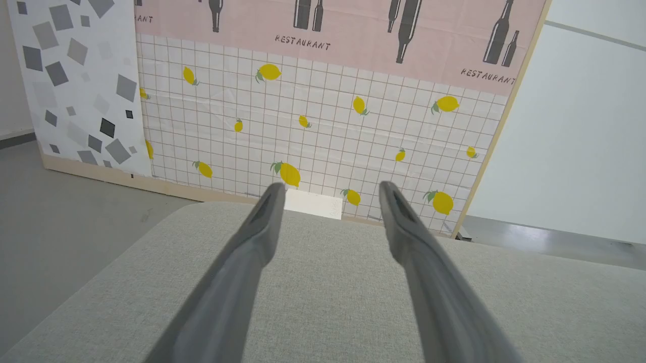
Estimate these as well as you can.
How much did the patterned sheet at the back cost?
Can't tell from the photo.
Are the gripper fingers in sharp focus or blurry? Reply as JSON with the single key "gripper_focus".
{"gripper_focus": "blurry"}
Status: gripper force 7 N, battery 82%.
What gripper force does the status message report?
The status message reports a gripper force of 7 N.
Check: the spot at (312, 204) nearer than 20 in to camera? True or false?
false
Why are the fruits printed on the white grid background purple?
The printed fruits are yellow, not purple.
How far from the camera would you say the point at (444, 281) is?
~3.1 in
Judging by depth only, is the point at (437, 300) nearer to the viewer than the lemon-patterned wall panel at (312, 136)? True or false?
true
